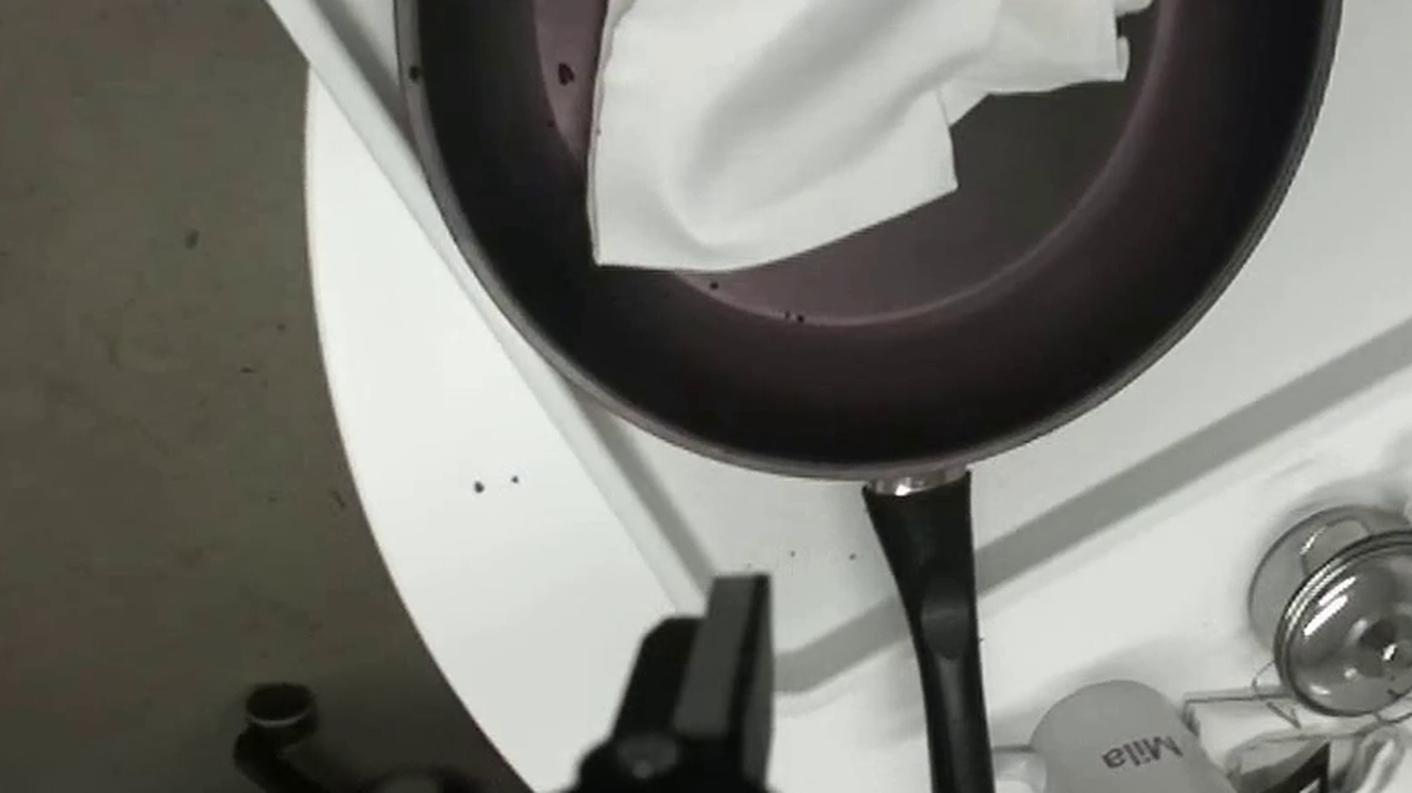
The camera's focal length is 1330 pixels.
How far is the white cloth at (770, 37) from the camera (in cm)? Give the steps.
Physical size ≈ 12.1 cm
Opposite edges: (606, 20), (973, 58)
Size in the image = √((973 - 606)² + (58 - 20)²) = 369 px
Depth = focal length × physical size / size in the image = 1330 × 12.1 / 369 = 43.6 cm
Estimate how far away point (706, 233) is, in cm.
46.0
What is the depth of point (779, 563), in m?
0.557
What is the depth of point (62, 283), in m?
1.110
